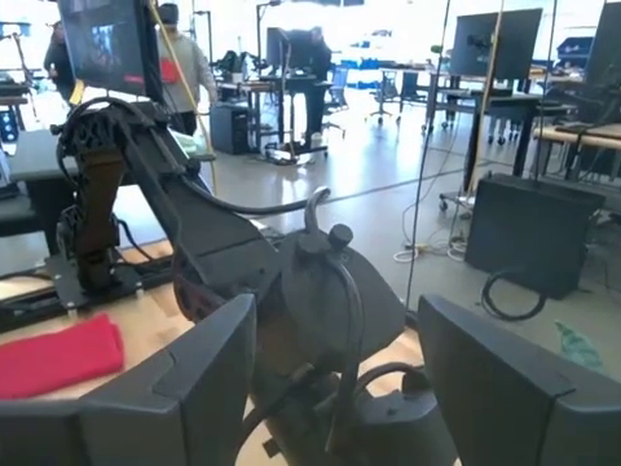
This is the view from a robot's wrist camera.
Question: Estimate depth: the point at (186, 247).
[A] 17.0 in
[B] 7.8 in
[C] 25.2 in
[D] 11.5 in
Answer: D

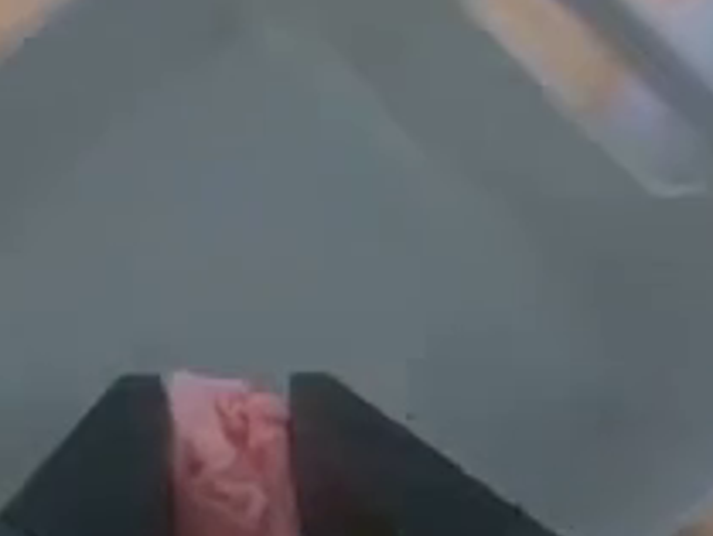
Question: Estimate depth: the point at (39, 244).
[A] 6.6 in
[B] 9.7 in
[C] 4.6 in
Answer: B

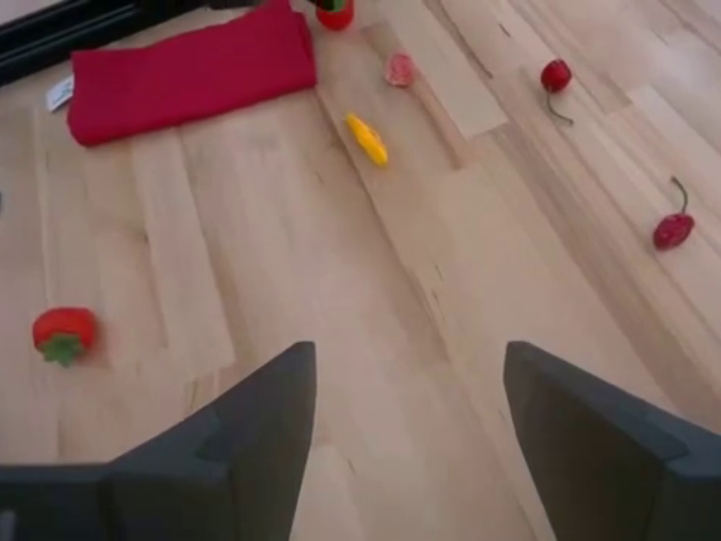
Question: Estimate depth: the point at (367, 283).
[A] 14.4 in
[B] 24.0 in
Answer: A

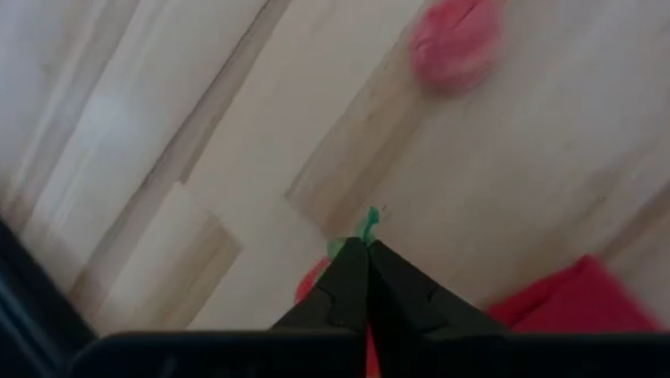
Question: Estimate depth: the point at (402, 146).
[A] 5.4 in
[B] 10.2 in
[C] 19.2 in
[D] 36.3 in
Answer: A

